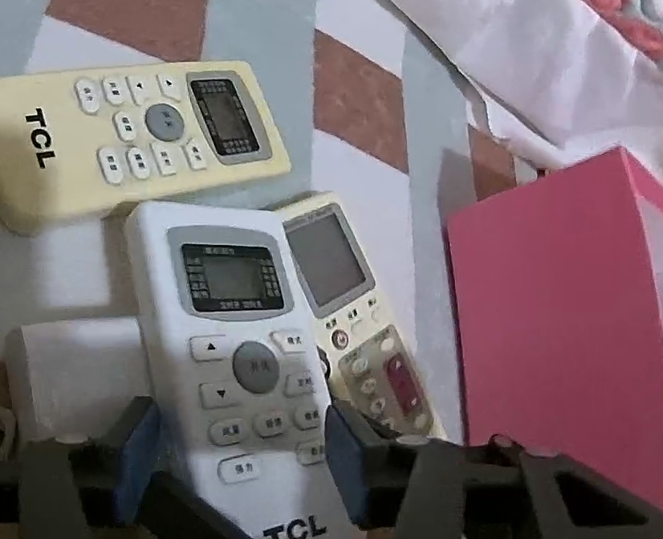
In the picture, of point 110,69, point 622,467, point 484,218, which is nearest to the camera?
point 110,69

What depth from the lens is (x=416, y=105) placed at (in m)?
0.350

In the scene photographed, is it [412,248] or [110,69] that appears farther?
[412,248]

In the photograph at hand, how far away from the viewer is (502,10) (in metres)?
0.338

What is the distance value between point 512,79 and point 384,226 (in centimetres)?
16.3

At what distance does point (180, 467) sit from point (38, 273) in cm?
7.7

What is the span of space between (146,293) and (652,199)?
294 millimetres

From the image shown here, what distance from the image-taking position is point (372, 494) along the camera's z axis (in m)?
0.103

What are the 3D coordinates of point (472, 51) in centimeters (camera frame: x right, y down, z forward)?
(9.4, -13.8, 36.4)

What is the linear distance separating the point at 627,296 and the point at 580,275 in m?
0.026

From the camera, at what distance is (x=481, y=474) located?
95 millimetres

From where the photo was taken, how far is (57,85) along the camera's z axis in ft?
0.595

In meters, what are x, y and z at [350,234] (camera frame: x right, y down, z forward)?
(0.008, -0.015, 0.256)

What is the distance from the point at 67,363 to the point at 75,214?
0.051 metres

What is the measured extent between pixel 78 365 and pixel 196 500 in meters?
0.051

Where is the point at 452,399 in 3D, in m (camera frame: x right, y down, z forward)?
(0.062, 0.065, 0.298)

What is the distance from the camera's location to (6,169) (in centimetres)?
16.3

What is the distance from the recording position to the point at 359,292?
249 mm

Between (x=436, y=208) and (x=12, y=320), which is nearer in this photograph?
(x=12, y=320)

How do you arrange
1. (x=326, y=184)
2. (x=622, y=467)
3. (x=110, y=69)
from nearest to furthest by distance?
(x=110, y=69) → (x=622, y=467) → (x=326, y=184)

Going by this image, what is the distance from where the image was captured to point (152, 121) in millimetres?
203

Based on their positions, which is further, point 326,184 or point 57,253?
point 326,184

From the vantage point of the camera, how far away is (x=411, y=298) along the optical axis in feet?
0.974
